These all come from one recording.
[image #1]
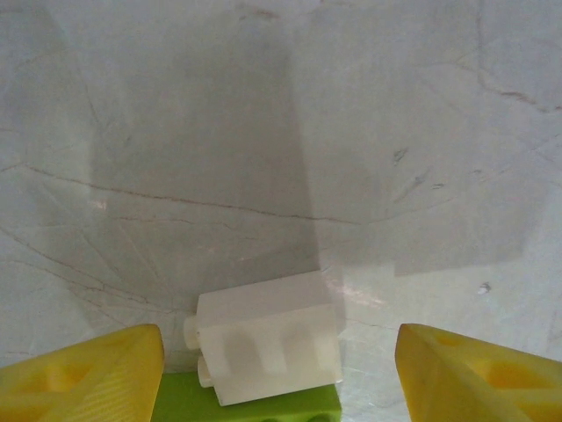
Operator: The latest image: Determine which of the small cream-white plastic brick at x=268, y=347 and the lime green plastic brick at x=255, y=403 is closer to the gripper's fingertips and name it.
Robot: small cream-white plastic brick
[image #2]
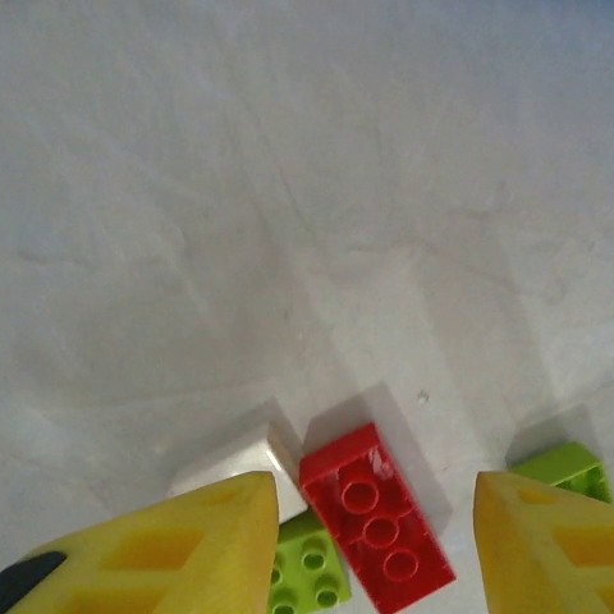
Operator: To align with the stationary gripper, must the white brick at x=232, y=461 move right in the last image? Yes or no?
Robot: yes
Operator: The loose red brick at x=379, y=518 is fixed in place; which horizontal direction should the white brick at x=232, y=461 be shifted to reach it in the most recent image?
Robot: right
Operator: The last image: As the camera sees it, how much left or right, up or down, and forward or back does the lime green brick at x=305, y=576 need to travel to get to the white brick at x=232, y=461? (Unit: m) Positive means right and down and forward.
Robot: [-0.024, -0.044, -0.007]
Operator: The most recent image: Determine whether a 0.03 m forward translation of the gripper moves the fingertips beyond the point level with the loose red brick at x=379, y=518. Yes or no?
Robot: no
